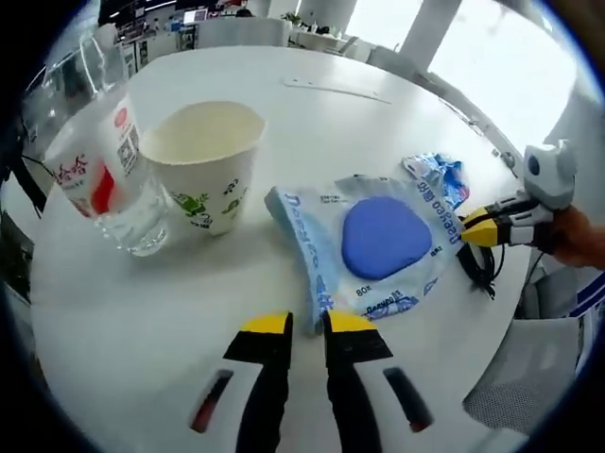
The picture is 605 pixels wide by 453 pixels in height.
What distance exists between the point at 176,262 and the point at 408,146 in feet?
1.216

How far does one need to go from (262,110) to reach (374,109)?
255 mm

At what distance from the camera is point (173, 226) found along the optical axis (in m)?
0.134

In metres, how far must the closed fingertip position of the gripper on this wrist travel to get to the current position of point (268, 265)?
0.037

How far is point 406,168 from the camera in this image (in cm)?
25.4

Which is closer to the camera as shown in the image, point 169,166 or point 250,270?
point 169,166

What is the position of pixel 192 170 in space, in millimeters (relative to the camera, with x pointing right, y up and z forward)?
(-52, 25, 77)

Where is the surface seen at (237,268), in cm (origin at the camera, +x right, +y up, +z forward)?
(-5.0, -3.1, 13.3)

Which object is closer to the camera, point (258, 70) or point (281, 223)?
point (281, 223)

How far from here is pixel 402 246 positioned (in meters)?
0.168

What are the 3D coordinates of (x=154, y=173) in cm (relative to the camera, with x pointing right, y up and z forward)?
(-8.3, 2.8, 8.1)

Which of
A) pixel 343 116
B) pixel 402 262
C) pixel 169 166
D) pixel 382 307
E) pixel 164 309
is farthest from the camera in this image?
pixel 343 116

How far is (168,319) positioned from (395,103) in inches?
25.04

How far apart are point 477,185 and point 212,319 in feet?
1.782

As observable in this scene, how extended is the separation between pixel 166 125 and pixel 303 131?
0.598ft

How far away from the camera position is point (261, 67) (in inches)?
14.84

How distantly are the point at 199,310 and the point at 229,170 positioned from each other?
0.305 feet

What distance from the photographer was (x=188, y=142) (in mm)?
103

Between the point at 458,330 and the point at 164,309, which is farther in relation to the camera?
the point at 458,330

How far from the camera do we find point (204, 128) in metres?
0.105

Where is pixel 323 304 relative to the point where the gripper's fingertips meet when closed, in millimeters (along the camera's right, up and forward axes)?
(13, -3, 4)

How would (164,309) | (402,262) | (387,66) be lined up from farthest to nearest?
1. (387,66)
2. (402,262)
3. (164,309)

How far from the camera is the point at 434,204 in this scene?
0.661 ft

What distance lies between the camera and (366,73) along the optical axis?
61.4 centimetres

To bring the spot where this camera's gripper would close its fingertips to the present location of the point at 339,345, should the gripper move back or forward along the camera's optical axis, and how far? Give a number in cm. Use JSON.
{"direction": "back", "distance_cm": 4.8}

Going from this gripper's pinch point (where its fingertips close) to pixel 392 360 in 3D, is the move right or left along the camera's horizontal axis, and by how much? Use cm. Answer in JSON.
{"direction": "right", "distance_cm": 3.6}

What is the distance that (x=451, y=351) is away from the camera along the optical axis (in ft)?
0.425
